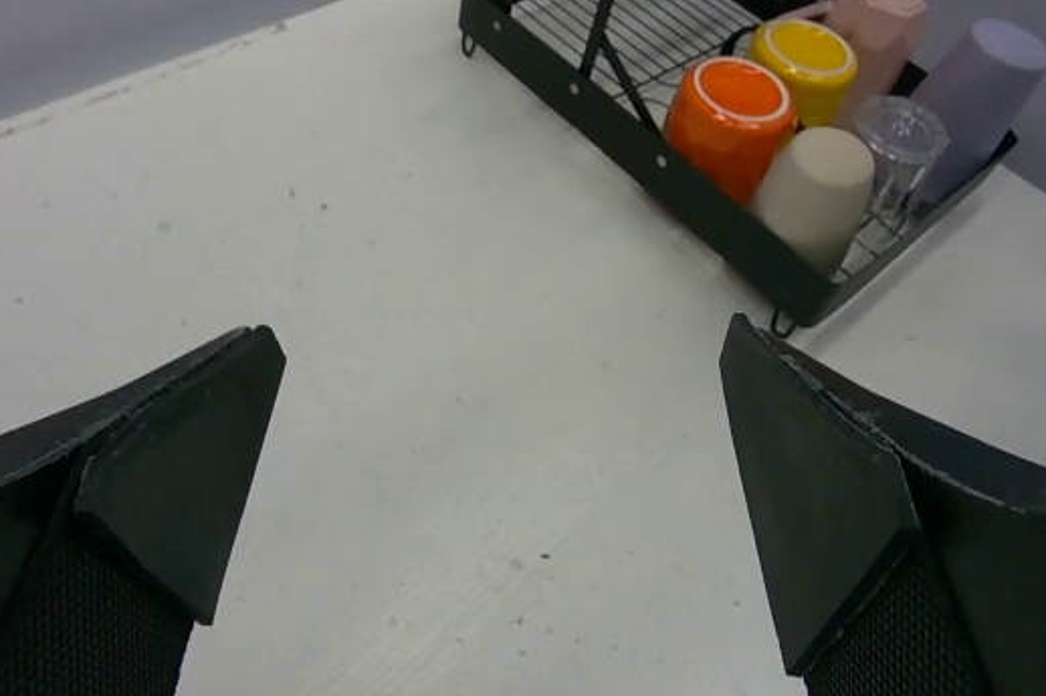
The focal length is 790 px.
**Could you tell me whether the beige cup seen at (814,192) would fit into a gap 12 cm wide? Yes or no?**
yes

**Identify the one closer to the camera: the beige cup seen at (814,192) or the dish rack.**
beige cup

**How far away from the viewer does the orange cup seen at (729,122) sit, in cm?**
53.3

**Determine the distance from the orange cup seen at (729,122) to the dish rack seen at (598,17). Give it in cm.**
12.5

